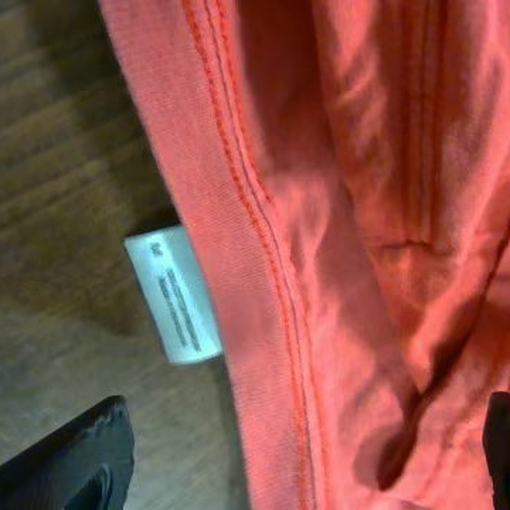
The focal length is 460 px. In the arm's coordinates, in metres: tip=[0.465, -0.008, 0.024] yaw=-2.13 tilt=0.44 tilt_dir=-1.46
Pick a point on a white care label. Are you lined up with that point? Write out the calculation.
White care label: at (170, 276)
Spot straight below the gripper: (273, 368)
Gap right in the picture ≈ -0.025 m
Gap up in the picture ≈ 0.025 m
Picture right, in the arm's axes = (cos(yaw), sin(yaw)) = (cos(-2.13), sin(-2.13)) = (-0.531, -0.848)
Picture up, in the arm's axes = (-sin(yaw), cos(yaw)) = (0.848, -0.531)
Move = gap right × picture right + gap up × picture up = -0.025 × (-0.531, -0.848) + 0.025 × (0.848, -0.531) = (0.034, 0.008) m
Target = tip + move = (0.465, -0.008) + (0.034, 0.008) = (0.499, 0.000) m
Distance to move = √(0.034² + 0.008²) = 0.035 m
Lined up (within 0.02 m)? 0.035 ≥ 0.02, so no
